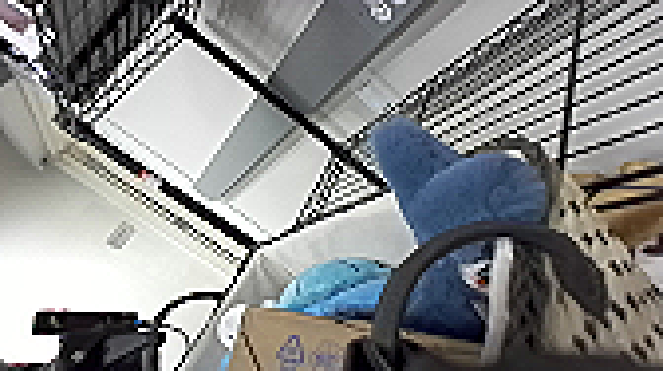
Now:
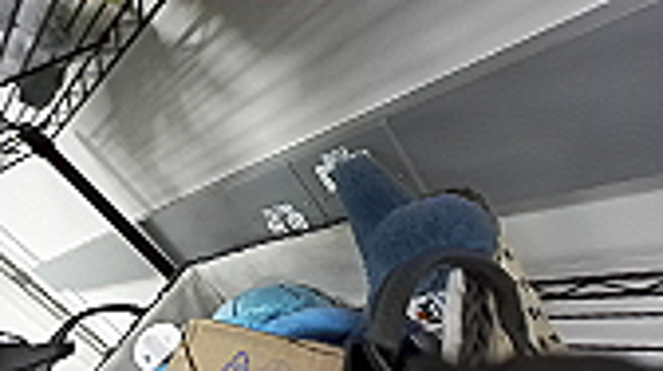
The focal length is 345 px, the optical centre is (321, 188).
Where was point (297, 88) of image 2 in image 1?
out of view
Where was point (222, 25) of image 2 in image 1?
out of view
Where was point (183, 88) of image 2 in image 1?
out of view
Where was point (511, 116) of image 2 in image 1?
out of view
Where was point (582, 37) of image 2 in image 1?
out of view
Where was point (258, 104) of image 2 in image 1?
out of view
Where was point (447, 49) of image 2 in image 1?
out of view
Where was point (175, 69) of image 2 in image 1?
out of view
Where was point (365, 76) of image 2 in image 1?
out of view
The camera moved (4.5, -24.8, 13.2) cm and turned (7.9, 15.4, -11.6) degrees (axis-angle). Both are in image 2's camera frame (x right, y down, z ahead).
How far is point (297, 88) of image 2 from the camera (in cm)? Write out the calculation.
Same point in image 1: out of view, so can't triangulate
Depth ≈ 36.9 cm
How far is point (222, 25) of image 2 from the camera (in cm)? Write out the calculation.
Same point in image 1: out of view, so can't triangulate
Depth ≈ 36.3 cm
